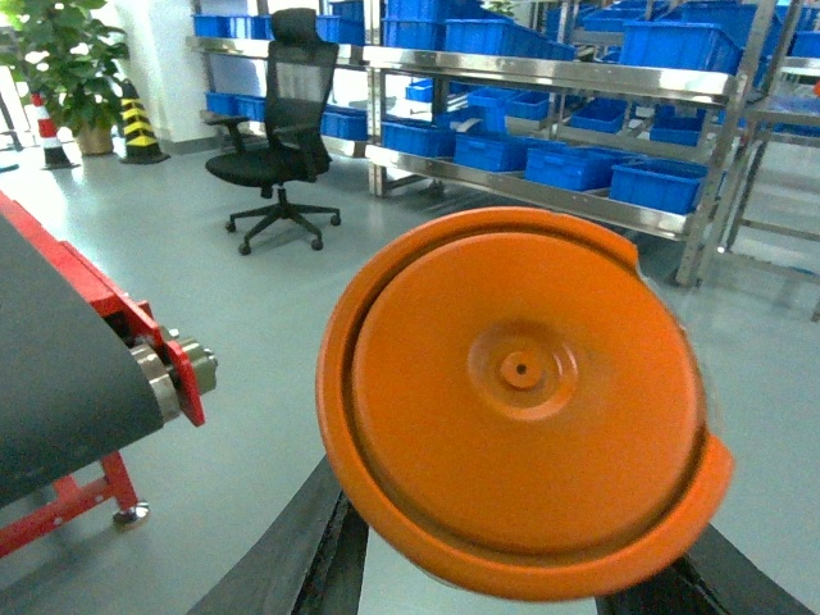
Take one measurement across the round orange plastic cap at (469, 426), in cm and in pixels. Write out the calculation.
Real size ≈ 4.9 cm
Edges: (336, 475), (690, 346)
Size in the image = √((690 - 336)² + (475 - 346)²) = 377 px
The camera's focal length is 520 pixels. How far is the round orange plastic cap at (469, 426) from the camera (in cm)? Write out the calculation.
Distance from the camera = focal length · real size / size in the image = 520 · 4.9 / 377 = 6.8 cm
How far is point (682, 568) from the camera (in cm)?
6.3
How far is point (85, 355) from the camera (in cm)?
49.9
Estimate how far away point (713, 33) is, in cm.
187.1
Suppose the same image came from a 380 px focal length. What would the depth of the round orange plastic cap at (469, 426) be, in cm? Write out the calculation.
Distance from the camera = focal length · real size / size in the image = 380 · 4.9 / 377 = 4.9 cm
